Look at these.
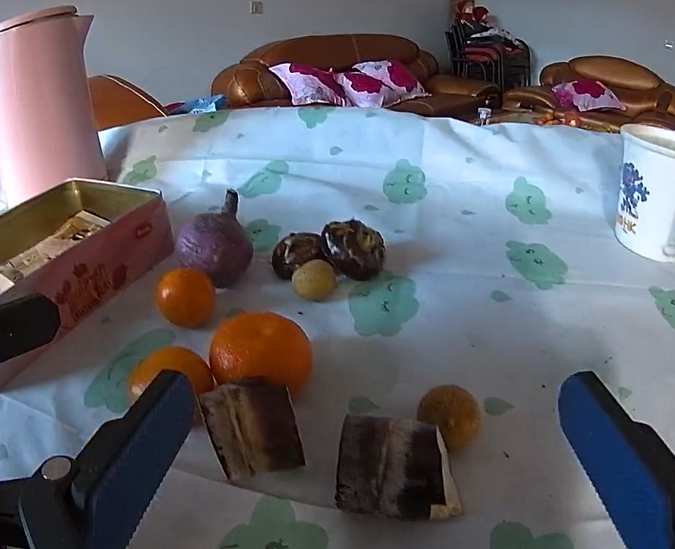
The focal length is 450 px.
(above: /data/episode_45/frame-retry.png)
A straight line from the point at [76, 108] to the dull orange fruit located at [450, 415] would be 48cm long.
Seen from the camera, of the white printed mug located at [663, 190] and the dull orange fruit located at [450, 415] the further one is the white printed mug.
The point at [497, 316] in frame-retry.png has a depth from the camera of 25cm.
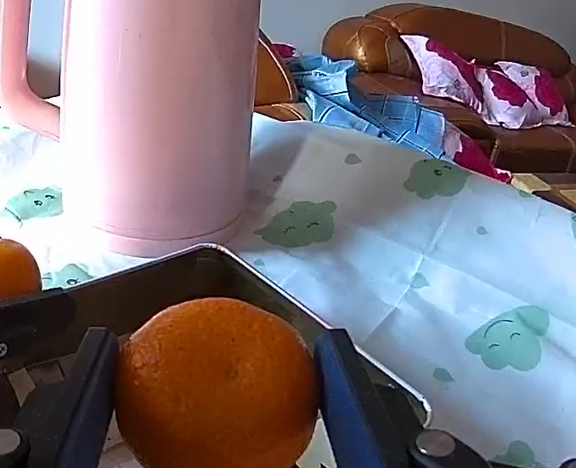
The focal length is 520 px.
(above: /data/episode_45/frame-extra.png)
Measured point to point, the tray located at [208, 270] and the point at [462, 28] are 286cm apart.
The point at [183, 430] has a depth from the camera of 10cm.
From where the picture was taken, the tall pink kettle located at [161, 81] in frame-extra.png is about 29cm away.
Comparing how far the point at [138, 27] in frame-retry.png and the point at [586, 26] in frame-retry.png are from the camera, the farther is the point at [586, 26] in frame-retry.png.
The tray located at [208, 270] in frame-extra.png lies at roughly 28cm from the camera.
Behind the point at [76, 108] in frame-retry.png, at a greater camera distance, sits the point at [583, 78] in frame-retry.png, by 254cm.
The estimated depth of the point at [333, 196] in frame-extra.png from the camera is 40cm.
